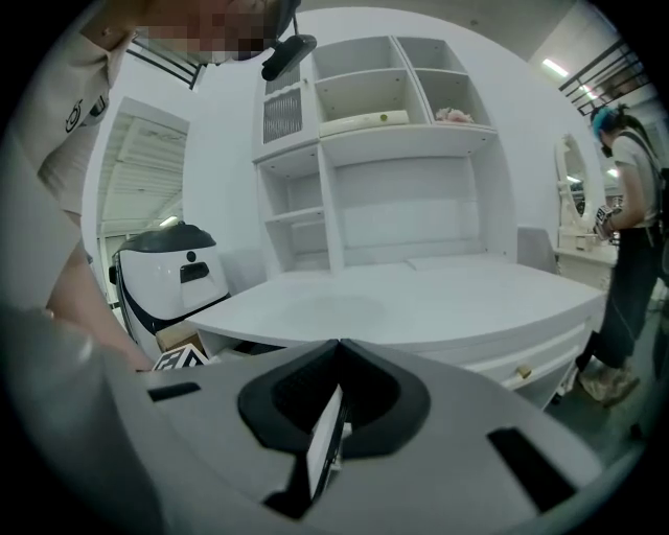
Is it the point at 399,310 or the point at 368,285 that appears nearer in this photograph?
the point at 399,310

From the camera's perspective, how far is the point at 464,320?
19.8cm

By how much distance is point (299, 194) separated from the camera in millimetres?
772

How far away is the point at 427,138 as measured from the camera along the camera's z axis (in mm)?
454

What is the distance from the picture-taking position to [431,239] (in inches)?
26.75

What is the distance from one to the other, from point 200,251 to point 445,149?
4.100ft

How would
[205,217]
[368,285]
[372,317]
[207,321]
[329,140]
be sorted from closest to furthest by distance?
[372,317] → [207,321] → [368,285] → [329,140] → [205,217]

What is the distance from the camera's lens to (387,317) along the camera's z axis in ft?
0.825

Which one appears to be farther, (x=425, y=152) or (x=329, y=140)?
(x=425, y=152)

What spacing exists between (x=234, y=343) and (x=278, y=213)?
55.6 cm

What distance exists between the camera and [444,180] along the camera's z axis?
0.613 m

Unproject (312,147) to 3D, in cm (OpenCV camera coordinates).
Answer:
(-9.3, -42.5, 49.5)

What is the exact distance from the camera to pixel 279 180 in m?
0.691

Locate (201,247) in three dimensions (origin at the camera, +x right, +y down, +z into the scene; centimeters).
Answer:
(-69.2, -8.9, 65.5)

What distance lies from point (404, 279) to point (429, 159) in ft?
2.035

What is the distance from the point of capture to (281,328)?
252 millimetres

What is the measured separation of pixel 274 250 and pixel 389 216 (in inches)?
21.31

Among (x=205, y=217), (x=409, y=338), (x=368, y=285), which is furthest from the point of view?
(x=205, y=217)

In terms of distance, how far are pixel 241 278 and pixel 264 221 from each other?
0.627 m

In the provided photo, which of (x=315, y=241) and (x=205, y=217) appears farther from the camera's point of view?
(x=205, y=217)

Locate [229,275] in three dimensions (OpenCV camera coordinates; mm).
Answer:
(-796, 79, 1031)

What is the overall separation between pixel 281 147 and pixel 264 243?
1.254 feet

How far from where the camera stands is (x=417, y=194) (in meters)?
0.658
